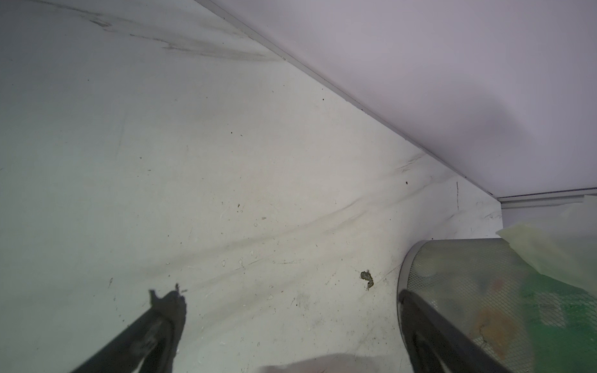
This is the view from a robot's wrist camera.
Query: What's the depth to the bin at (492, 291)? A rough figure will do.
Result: 0.29 metres
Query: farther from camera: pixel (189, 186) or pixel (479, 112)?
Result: pixel (479, 112)
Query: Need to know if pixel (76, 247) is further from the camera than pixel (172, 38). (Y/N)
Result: N
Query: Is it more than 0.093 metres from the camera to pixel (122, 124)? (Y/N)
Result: Y
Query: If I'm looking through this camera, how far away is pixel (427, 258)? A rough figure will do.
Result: 0.38 metres
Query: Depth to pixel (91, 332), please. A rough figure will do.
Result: 0.18 metres
